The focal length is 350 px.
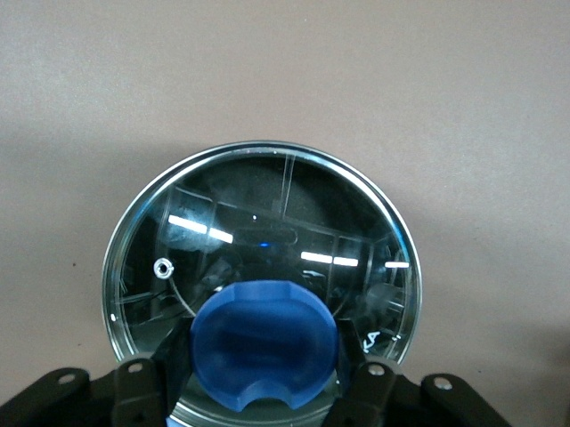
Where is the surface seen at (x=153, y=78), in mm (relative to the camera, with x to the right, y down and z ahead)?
(-96, -99, 244)

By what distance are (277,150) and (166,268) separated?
0.317ft

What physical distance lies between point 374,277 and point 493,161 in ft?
0.495

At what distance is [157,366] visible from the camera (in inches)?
4.64

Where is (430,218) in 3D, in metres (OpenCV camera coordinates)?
(0.113, 0.001, 0.272)

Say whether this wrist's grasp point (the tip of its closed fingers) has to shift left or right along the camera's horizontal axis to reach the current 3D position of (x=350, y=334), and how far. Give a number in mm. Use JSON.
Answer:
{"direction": "right", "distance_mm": 36}

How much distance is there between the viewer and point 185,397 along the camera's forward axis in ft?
0.649

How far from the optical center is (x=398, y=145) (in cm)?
26.1

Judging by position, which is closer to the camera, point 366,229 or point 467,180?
point 366,229

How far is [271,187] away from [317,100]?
3.39 inches

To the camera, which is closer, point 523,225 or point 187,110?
point 187,110

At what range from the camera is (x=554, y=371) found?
30.0cm

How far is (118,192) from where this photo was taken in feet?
0.839

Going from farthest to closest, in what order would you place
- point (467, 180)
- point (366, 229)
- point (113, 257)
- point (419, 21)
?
1. point (467, 180)
2. point (419, 21)
3. point (366, 229)
4. point (113, 257)

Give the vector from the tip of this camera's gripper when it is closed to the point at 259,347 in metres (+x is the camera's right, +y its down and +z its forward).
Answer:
(-0.001, -0.008, -0.020)

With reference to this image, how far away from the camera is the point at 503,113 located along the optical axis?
0.859ft

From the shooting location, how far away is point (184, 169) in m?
0.176

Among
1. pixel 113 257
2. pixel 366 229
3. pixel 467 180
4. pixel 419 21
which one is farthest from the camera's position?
pixel 467 180

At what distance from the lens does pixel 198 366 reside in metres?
0.140

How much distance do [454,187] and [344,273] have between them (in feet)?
0.419

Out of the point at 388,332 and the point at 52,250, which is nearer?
the point at 388,332

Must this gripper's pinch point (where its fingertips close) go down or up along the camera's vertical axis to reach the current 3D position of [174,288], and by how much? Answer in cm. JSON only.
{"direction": "up", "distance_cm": 1.9}

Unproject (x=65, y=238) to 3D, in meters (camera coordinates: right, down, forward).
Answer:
(-0.168, 0.016, 0.259)

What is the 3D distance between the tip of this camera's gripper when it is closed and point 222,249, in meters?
0.069

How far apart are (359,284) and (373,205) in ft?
0.164

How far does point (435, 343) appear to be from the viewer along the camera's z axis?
289 mm

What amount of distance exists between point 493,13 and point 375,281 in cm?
21.7
